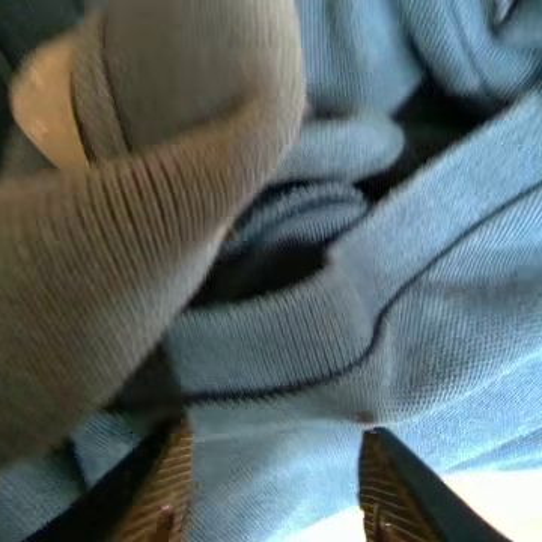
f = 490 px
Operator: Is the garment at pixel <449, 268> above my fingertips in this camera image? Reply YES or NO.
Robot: YES
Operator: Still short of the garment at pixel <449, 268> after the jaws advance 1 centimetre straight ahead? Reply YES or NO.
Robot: YES
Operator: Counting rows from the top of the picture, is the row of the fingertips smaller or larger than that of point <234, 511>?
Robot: smaller
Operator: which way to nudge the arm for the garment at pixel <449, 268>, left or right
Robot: right
